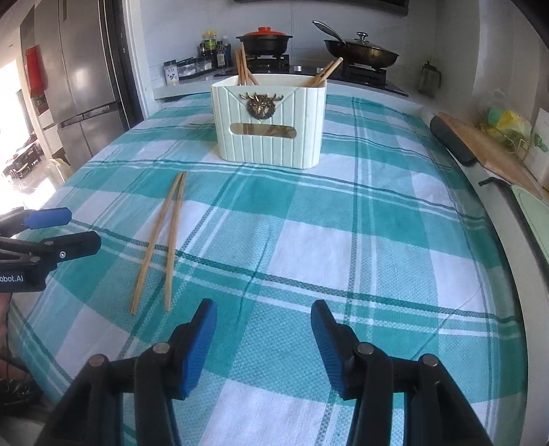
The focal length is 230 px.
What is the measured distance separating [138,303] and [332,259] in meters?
0.192

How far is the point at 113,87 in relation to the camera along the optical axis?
27.54 inches

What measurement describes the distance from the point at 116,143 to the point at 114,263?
442mm

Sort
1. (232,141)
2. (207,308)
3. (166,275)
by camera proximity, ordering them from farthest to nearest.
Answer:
(232,141) → (166,275) → (207,308)

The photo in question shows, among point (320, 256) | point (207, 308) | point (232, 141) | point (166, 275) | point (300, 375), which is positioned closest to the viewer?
point (207, 308)

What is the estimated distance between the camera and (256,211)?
0.268 meters

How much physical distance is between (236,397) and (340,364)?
0.355 feet

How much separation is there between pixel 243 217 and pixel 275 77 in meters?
0.270

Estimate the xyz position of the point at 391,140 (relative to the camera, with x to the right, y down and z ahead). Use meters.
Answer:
(0.255, -0.185, 0.433)

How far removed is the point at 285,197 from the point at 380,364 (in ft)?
0.781

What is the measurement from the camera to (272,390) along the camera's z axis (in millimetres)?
132

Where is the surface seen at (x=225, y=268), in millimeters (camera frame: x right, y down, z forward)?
(-47, 43, 211)

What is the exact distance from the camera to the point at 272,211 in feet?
0.876

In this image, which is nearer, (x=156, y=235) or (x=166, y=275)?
(x=166, y=275)

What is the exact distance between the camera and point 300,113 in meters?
0.274

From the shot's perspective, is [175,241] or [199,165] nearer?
[175,241]

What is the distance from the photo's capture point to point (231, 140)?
326 mm

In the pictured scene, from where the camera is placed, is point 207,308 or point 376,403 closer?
point 376,403

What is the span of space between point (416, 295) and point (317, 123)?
9.52 inches

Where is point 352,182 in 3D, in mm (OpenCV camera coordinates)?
(111, -58, 311)

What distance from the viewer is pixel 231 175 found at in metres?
0.319

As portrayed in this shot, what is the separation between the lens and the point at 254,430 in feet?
0.357

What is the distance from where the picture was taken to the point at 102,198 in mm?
301
